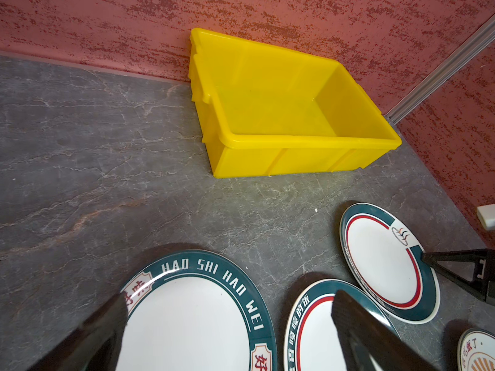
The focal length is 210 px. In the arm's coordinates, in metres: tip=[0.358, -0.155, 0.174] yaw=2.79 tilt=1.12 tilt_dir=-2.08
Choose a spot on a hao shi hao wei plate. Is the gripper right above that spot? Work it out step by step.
Hao shi hao wei plate: at (200, 321)
Going straight down, the gripper lands at: (182, 326)
Offset right in the image ≈ 0.019 m
Offset up in the image ≈ 0.004 m
Image right, in the arm's axes = (cos(yaw), sin(yaw)) = (cos(2.79), sin(2.79)) = (-0.939, 0.344)
Image up, in the arm's axes = (-sin(yaw), cos(yaw)) = (-0.344, -0.939)
Move = offset right · image right + offset up · image up = 0.019 · (-0.939, 0.344) + 0.004 · (-0.344, -0.939) = (-0.019, 0.003) m
Target = tip + move = (0.358, -0.155) + (-0.019, 0.003) = (0.339, -0.152) m
Length of the move = √((-0.019)² + 0.003²) = 0.019 m
Lined up (within 0.02 m)? 0.019 < 0.02, so yes
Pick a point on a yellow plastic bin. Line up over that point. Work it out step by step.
Yellow plastic bin: at (288, 116)
Going straight down, the gripper lands at: (182, 326)
Offset right in the image ≈ 0.189 m
Offset up in the image ≈ 0.380 m
Image right, in the arm's axes = (cos(yaw), sin(yaw)) = (cos(2.79), sin(2.79)) = (-0.939, 0.344)
Image up, in the arm's axes = (-sin(yaw), cos(yaw)) = (-0.344, -0.939)
Move = offset right · image right + offset up · image up = 0.189 · (-0.939, 0.344) + 0.380 · (-0.344, -0.939) = (-0.308, -0.292) m
Target = tip + move = (0.358, -0.155) + (-0.308, -0.292) = (0.050, -0.447) m
Length of the move = √((-0.308)² + (-0.292)²) = 0.424 m
Lined up already (within 0.02 m)? 0.424 ≥ 0.02, so no
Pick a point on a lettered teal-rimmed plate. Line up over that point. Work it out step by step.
Lettered teal-rimmed plate: at (383, 250)
Going straight down, the gripper lands at: (182, 326)
Offset right in the image ≈ 0.336 m
Offset up in the image ≈ 0.111 m
Image right, in the arm's axes = (cos(yaw), sin(yaw)) = (cos(2.79), sin(2.79)) = (-0.939, 0.344)
Image up, in the arm's axes = (-sin(yaw), cos(yaw)) = (-0.344, -0.939)
Move = offset right · image right + offset up · image up = 0.336 · (-0.939, 0.344) + 0.111 · (-0.344, -0.939) = (-0.354, 0.011) m
Target = tip + move = (0.358, -0.155) + (-0.354, 0.011) = (0.004, -0.144) m
Length of the move = √((-0.354)² + 0.011²) = 0.354 m
Lined up already (within 0.02 m)? 0.354 ≥ 0.02, so no
